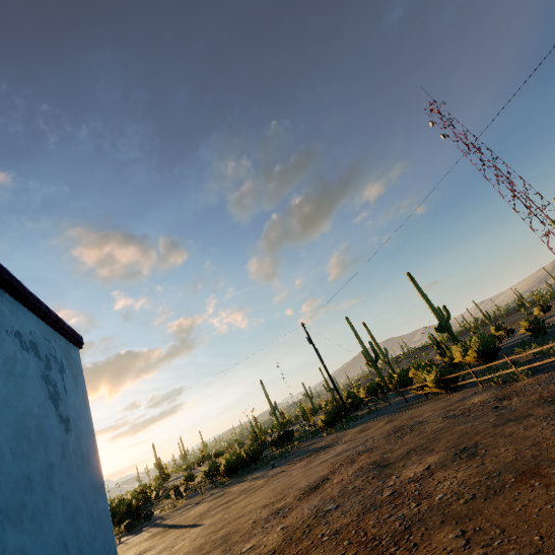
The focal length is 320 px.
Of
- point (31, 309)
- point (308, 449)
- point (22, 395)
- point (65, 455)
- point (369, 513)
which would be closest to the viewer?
point (22, 395)

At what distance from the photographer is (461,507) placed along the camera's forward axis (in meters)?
4.72

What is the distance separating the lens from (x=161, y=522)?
18678mm

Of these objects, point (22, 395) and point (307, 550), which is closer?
point (22, 395)

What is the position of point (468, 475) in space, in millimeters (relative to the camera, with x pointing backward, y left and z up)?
(-5554, -3098, -3233)

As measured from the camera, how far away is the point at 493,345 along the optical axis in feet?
74.9

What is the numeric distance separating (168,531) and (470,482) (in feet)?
49.5

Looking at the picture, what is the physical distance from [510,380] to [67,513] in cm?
1447

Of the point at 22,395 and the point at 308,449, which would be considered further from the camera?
the point at 308,449

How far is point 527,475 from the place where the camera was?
4.74 meters

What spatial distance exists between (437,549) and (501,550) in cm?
78

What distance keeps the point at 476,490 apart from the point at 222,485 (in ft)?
73.5

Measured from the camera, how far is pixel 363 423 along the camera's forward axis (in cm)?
2121

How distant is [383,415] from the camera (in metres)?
20.8

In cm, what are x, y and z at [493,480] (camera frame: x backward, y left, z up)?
(-505, -318, -300)

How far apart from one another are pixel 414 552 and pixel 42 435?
4.81 metres

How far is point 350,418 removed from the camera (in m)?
25.2

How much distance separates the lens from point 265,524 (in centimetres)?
856

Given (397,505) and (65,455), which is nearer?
(65,455)

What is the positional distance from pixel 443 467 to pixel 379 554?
271 centimetres

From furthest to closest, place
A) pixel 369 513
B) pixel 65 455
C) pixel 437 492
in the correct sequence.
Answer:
pixel 369 513 > pixel 437 492 > pixel 65 455

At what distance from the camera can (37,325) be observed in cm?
469

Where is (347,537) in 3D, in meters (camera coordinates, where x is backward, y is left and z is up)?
(-5.48, -1.12, -4.25)
